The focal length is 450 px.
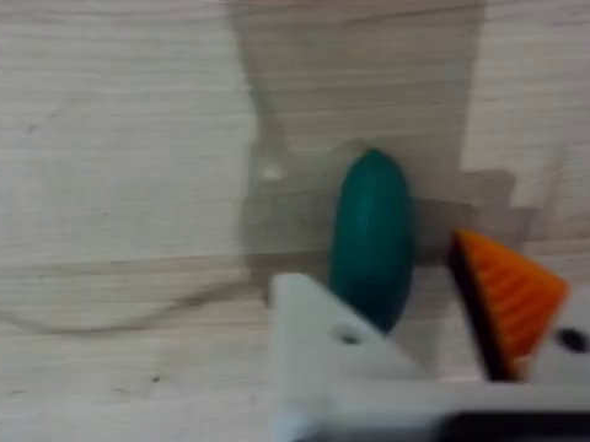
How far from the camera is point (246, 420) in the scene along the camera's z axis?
252mm

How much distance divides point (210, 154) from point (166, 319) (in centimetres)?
8.6

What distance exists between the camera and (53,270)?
7.38 inches

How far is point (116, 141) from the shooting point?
16.1 centimetres

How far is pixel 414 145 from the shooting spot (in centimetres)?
17.1

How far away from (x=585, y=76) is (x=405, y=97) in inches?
2.65

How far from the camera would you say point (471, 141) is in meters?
0.17

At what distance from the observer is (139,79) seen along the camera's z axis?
150 mm

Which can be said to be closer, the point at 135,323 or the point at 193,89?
the point at 193,89

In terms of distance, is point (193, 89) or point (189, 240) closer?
point (193, 89)

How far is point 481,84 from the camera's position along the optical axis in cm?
16.1

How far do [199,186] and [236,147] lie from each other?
21mm

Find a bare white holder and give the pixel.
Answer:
[326, 338]

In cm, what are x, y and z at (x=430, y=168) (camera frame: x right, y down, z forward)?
(5.4, -2.1, 17.7)

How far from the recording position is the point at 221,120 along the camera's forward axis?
16.0 centimetres

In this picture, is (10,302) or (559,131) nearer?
(559,131)

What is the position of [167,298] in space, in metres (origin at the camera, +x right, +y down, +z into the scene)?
(-0.057, 0.035, 0.201)

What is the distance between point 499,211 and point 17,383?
0.24 m
